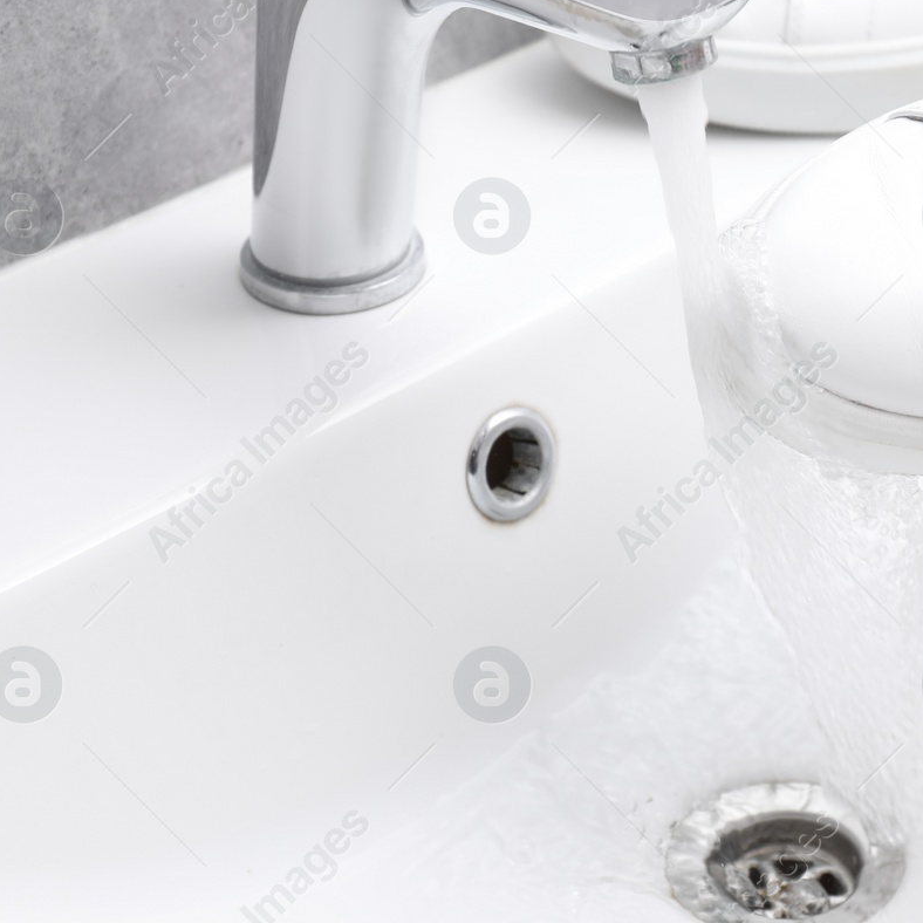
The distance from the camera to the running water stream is 0.664 m.
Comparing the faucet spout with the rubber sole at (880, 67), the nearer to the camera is the faucet spout.
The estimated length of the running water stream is 0.205 m.
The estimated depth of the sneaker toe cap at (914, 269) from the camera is 0.615 m.
